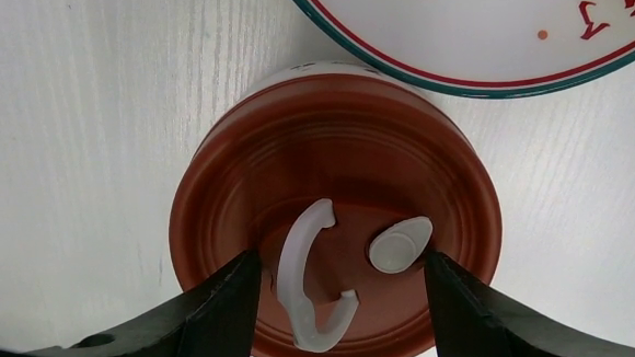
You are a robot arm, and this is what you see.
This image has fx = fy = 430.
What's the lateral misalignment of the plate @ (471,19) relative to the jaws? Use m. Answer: right by 0.047 metres
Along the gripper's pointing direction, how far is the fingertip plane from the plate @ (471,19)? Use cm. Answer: 7.8 centimetres
